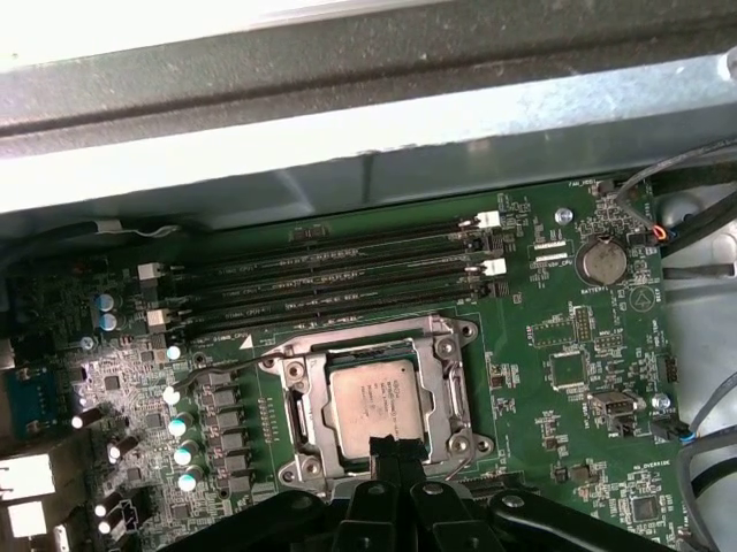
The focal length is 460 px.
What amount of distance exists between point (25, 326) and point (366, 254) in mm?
158

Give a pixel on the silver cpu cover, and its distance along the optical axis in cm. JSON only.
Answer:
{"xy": [449, 385], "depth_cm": 20.8}

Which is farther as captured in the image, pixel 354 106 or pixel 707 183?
pixel 707 183

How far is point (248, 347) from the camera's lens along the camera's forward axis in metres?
0.212

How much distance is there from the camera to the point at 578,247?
8.33 inches

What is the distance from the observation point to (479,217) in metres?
0.194

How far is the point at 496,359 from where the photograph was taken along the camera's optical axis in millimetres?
214

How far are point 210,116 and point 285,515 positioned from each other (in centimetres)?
8.7

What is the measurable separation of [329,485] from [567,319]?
135 millimetres

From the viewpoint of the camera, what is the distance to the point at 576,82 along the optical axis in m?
0.062

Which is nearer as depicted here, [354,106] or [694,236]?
[354,106]

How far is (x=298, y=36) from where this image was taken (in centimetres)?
5.9

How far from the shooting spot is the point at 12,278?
0.208 metres

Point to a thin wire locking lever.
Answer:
(225, 366)

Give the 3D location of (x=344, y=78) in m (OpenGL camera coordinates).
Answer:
(-0.003, 0.027, -0.061)

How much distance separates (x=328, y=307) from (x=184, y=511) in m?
0.119

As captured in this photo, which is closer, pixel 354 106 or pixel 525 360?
pixel 354 106

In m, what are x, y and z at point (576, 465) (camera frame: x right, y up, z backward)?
(0.100, -0.088, -0.217)

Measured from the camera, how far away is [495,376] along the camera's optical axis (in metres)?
0.214
